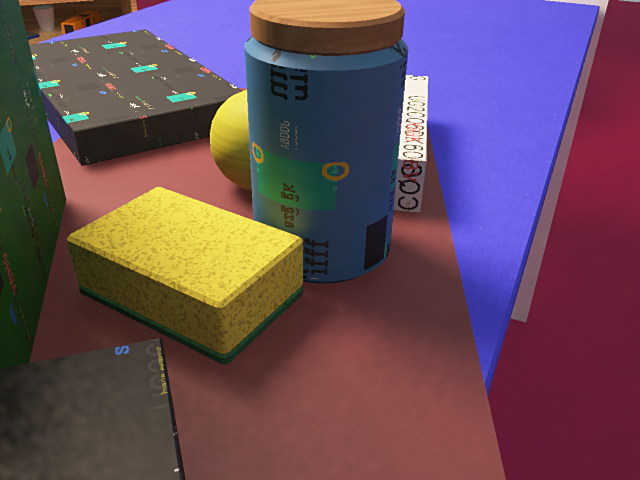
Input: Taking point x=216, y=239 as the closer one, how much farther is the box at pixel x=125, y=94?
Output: 20.3 centimeters
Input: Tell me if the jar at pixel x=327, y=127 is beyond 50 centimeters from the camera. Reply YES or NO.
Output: NO
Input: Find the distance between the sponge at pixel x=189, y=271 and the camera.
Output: 29.5 centimeters
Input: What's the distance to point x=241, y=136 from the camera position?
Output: 39.7 centimeters
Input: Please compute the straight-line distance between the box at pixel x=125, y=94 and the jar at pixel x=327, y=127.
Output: 29.2 centimeters
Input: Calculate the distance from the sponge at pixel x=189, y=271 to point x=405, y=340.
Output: 11.3 centimeters
